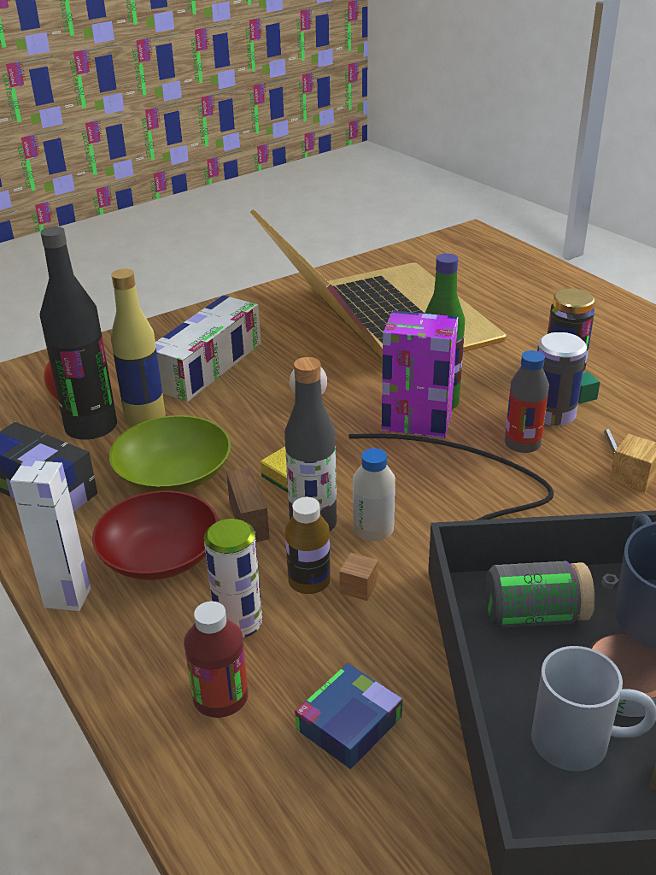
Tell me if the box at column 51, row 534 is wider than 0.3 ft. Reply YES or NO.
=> NO
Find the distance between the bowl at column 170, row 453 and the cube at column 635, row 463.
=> 2.0 ft
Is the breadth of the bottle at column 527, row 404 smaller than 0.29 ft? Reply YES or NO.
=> YES
